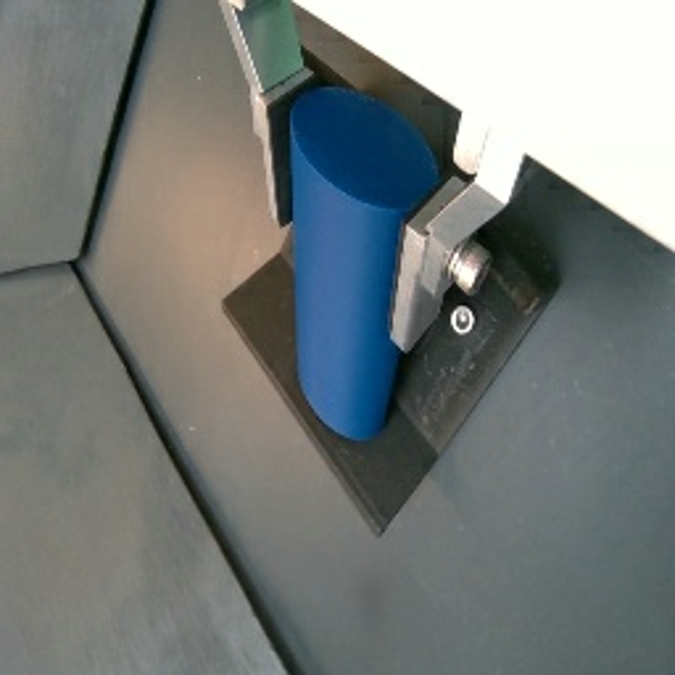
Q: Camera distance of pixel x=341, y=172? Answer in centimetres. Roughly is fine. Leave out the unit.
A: 12
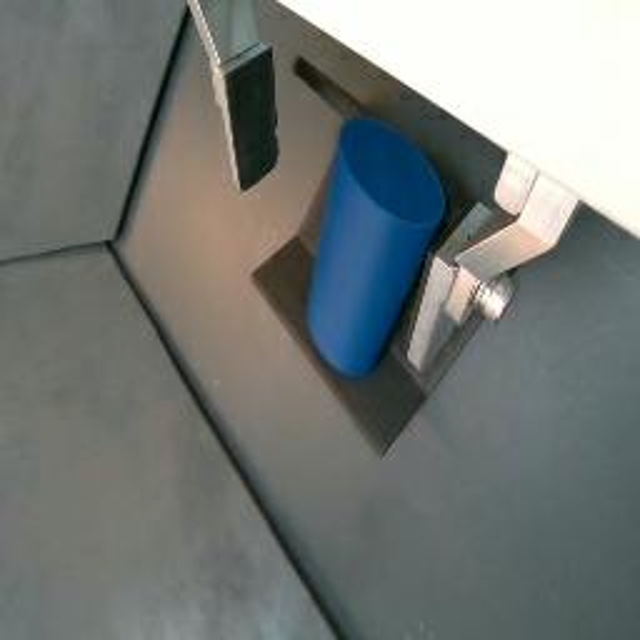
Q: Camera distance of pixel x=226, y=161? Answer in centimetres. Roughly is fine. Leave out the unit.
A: 31
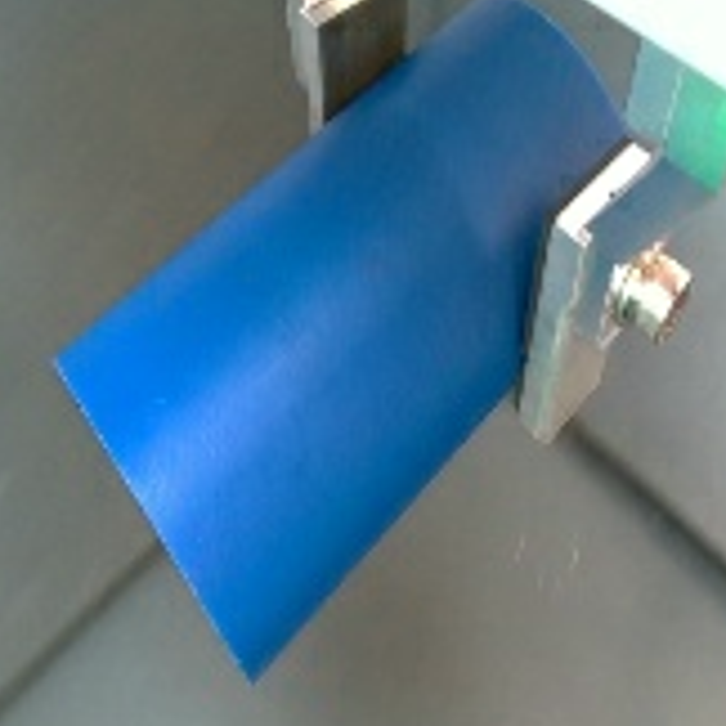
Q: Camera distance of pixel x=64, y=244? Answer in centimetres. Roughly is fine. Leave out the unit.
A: 28
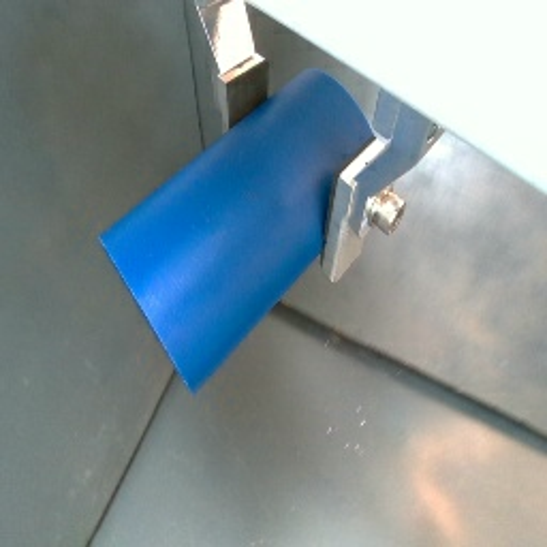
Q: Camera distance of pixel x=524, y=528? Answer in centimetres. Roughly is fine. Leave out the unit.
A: 21
